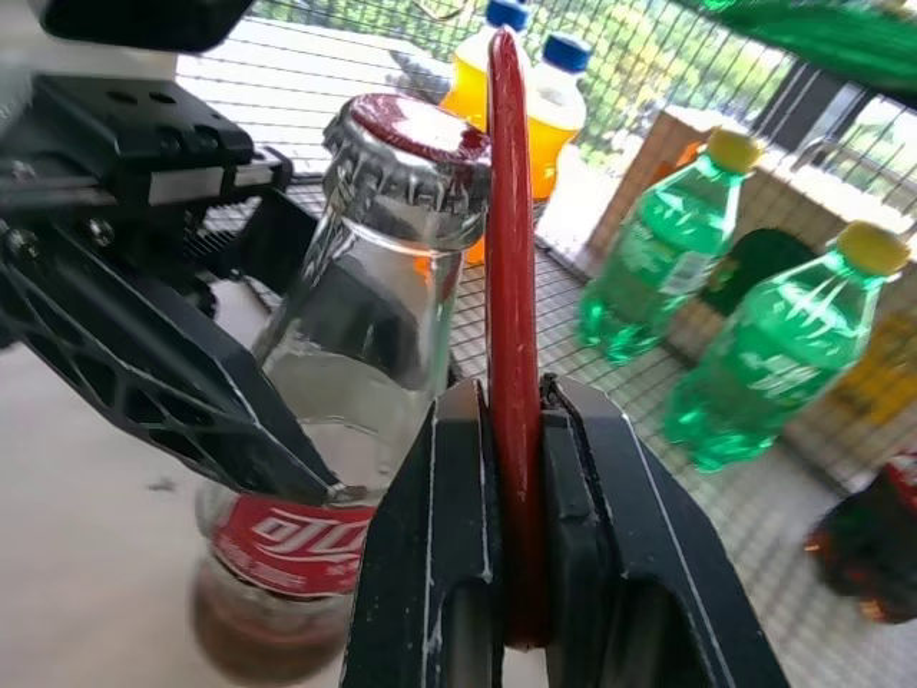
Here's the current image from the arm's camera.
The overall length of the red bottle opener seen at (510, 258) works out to 90 mm.
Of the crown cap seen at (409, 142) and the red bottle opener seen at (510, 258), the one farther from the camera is the crown cap.
